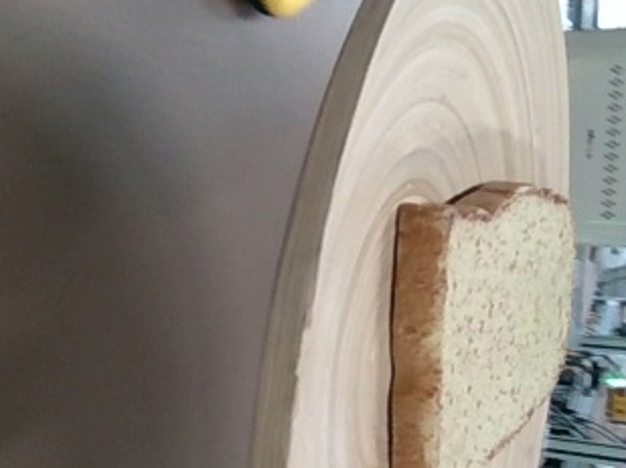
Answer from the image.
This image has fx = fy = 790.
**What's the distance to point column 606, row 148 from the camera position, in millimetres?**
Approx. 901 mm

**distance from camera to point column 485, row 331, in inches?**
Approx. 11.3 in

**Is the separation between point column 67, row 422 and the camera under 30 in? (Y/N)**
Y

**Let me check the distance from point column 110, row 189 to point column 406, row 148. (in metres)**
Approx. 0.131 m

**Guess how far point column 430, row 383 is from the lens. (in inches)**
Approx. 10.2 in

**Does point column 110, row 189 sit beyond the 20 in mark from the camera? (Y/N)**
N

